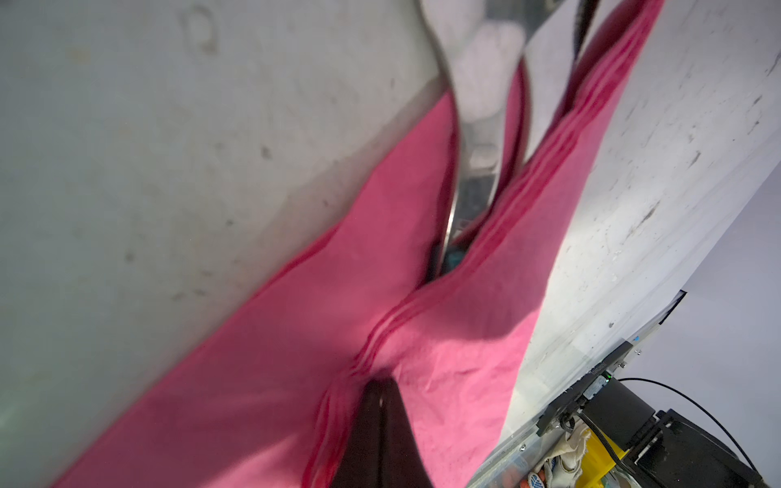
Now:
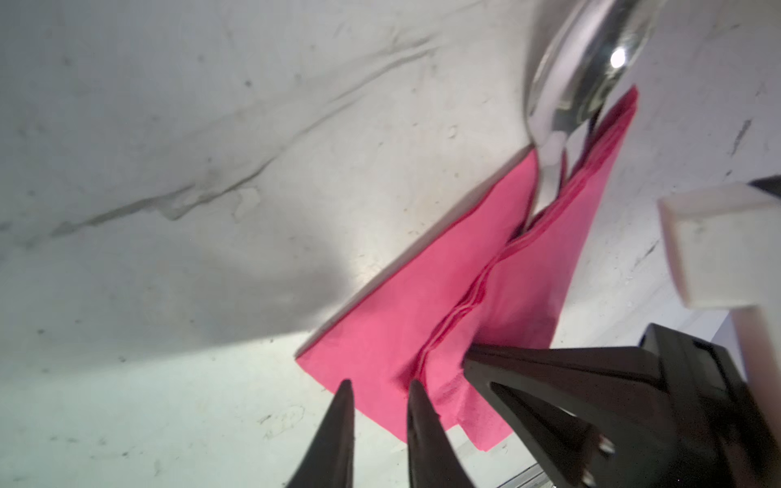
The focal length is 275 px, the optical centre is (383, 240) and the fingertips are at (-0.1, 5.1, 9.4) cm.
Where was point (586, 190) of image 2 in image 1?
[577, 152]
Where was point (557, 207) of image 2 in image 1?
[521, 195]
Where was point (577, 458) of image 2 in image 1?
out of view
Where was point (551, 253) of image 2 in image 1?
[511, 270]
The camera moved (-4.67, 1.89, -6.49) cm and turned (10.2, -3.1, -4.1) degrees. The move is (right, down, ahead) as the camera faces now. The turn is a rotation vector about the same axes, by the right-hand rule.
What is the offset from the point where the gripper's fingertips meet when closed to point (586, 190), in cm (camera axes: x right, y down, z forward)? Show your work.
In image 1: (577, 152)
Lens distortion: small
Corrected for the turn = (577, 152) rotated by (-10.2, 3.1, 4.1) degrees = (597, 216)
Parallax in y = 216 - 190 = 26 px
Pixels from centre = 216 - 240 = -24 px
Depth = (focal length × move down - pixels from centre × move ahead) / parallax = (275 × 1.89 - (-24) × (-6.49)) / 26 = (519.75 - 155.76) / 26 = 363.99 / 26 = 14.0 cm
Right of the camera ≈ 10.4 cm
Down from the camera ≈ -2.4 cm
Offset = (right, down, depth) - fingertips = (10.4, -2.4, 14.0) - (-0.1, 5.1, 9.4) = (10.5, -7.5, 4.6) cm
Would the fingertips close on that exact spot? no
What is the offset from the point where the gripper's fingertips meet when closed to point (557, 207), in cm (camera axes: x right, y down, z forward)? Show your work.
In image 1: (521, 195)
Lens distortion: small
Corrected for the turn = (521, 195) rotated by (-10.2, 3.1, 4.1) degrees = (540, 254)
Parallax in y = 254 - 207 = 47 px
Pixels from centre = 254 - 240 = 14 px
Depth = (focal length × move down - pixels from centre × move ahead) / parallax = (275 × 1.89 - 14 × (-6.49)) / 47 = (519.75 - (-90.86)) / 47 = 610.61 / 47 = 13.0 cm
Right of the camera ≈ 8.3 cm
Down from the camera ≈ -1.4 cm
Offset = (right, down, depth) - fingertips = (8.3, -1.4, 13.0) - (-0.1, 5.1, 9.4) = (8.4, -6.5, 3.6) cm
Would the fingertips close on that exact spot? no
